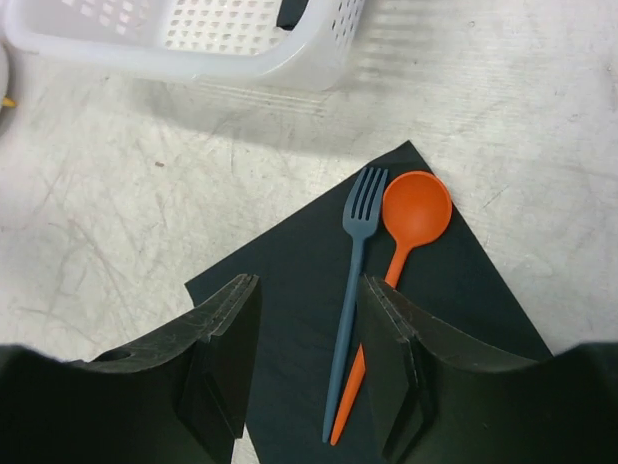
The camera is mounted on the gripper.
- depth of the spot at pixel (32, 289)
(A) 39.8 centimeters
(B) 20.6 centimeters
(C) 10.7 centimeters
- A
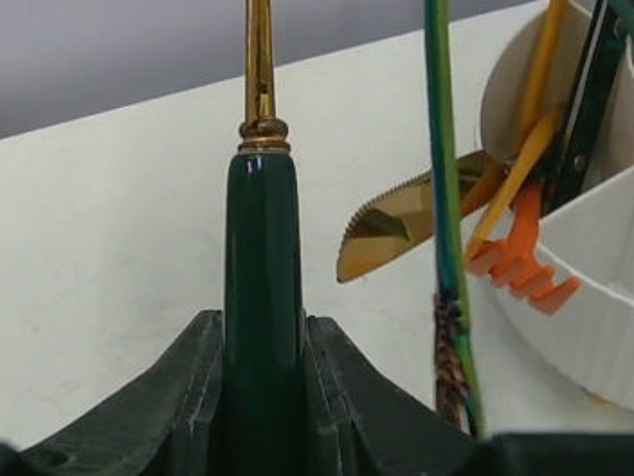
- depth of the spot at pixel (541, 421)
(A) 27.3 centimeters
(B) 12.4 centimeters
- A
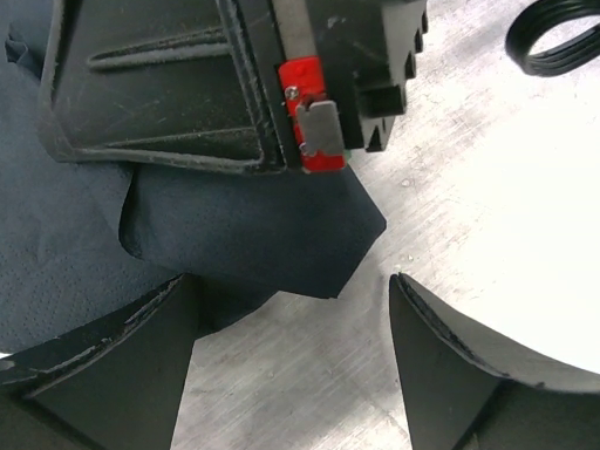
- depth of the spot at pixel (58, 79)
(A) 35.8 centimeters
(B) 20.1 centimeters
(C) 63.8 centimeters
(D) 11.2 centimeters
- D
